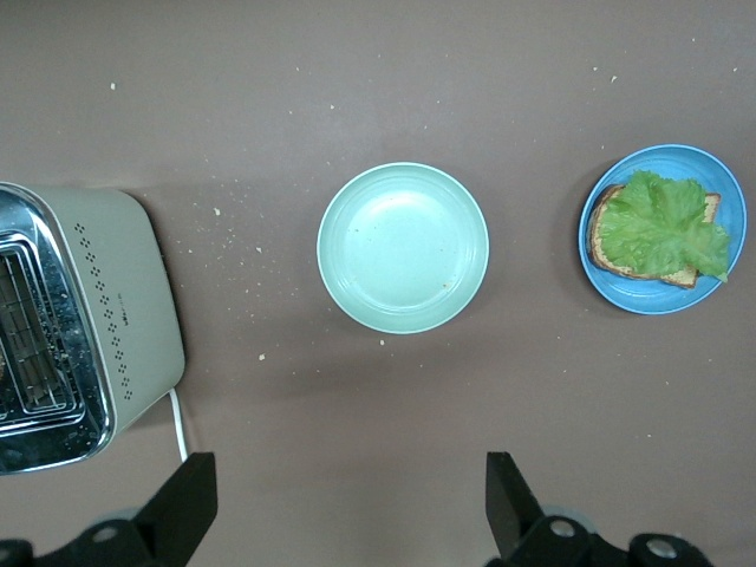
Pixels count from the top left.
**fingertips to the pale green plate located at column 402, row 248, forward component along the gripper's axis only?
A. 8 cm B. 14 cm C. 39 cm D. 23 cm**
C. 39 cm

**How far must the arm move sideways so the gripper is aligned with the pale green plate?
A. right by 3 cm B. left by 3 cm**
A. right by 3 cm

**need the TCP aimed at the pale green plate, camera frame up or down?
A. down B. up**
B. up

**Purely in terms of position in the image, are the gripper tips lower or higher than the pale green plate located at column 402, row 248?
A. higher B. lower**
B. lower

